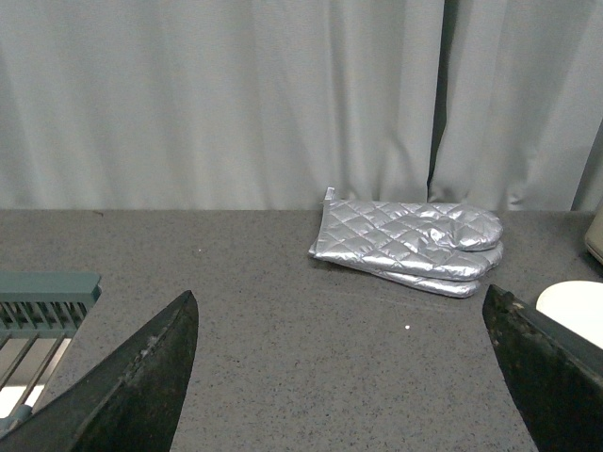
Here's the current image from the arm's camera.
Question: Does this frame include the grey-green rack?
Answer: yep

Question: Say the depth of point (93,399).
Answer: ~2.5 inches

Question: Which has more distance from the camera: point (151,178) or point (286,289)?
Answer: point (151,178)

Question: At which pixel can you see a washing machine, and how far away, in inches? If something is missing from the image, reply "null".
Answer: null

